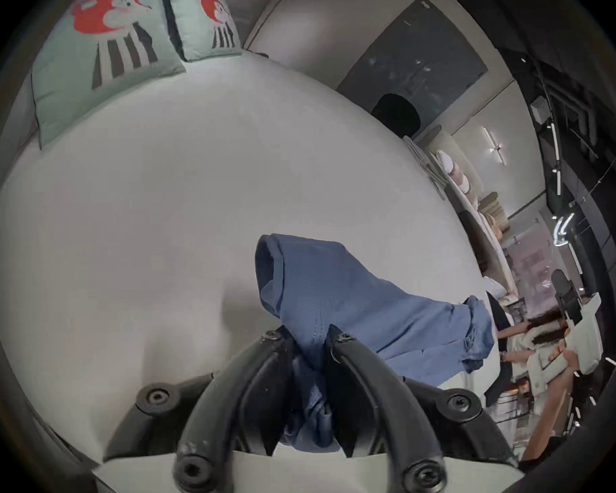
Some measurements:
the point at column 234, row 122 depth from viewpoint: 0.288 meters.
the point at column 174, row 263 observed depth: 0.155 meters.
lens-to-point at column 452, row 204 distance: 1.756 meters.
estimated 3D distance, the point at column 407, row 180 to the point at column 174, row 263: 0.712 meters.
distance the point at column 452, row 204 to the point at column 234, row 122: 2.325 meters.
the point at column 428, row 234 distance from lens: 0.471 meters.
